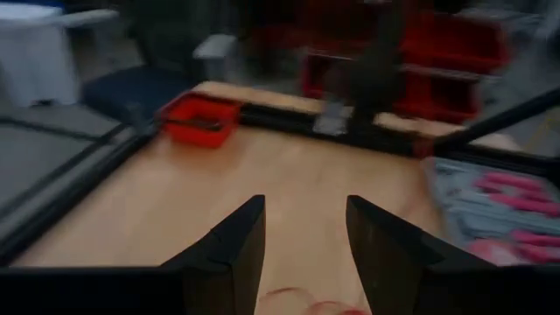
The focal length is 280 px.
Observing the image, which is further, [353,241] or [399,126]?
[399,126]

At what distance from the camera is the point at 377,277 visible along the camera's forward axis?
0.080 m

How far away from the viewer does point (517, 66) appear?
12.528 feet

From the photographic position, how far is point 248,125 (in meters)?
0.567

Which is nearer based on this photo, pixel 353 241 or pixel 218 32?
pixel 353 241

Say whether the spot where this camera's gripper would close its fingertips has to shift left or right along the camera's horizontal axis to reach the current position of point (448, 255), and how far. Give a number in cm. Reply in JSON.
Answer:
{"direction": "right", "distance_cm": 2.7}

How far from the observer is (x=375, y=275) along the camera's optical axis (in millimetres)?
81

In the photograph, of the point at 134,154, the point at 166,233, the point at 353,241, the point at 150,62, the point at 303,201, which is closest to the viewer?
the point at 353,241

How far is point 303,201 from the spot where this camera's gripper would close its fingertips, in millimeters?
305

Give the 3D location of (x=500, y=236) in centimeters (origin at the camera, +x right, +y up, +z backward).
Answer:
(28.5, -10.0, -36.5)

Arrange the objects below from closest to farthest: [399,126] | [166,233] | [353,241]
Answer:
1. [353,241]
2. [166,233]
3. [399,126]

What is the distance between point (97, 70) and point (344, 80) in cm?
271.7

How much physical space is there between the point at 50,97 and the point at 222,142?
218.4 centimetres

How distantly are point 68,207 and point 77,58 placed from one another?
3.009 m

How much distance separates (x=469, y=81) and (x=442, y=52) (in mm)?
267

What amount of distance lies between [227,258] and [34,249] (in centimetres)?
36.3

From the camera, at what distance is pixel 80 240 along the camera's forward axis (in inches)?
12.63

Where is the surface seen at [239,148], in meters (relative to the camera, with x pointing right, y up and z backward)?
(-0.075, 0.021, -0.503)

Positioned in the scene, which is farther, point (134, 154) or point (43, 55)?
point (43, 55)

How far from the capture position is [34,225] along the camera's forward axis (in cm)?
31.2

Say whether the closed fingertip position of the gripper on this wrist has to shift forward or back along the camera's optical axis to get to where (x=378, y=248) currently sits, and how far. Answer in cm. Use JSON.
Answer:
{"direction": "back", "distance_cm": 3.1}

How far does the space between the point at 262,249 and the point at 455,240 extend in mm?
352

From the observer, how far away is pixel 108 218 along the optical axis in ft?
1.150

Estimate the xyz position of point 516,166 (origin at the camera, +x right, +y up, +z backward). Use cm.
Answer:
(43.5, -1.2, -51.9)

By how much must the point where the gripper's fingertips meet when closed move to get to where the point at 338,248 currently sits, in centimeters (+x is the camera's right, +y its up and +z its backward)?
(5.9, -9.1, -24.0)

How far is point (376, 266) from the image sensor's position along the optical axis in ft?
0.262

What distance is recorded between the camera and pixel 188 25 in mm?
1313
